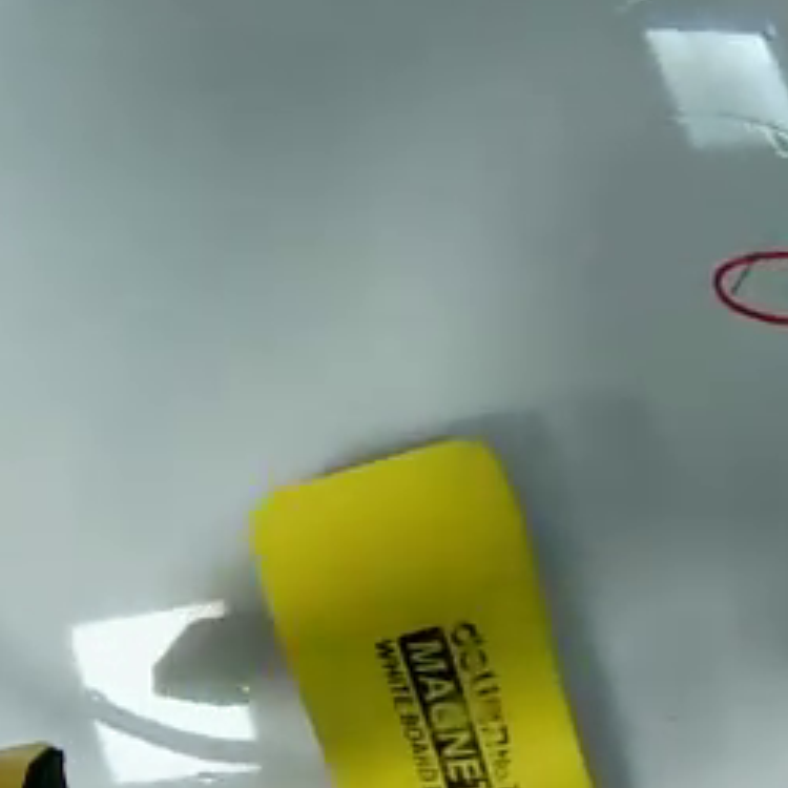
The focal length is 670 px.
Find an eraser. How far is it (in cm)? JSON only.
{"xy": [433, 698], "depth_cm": 11.6}
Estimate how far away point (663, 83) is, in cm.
15.4
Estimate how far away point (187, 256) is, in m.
0.145
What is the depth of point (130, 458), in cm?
14.2
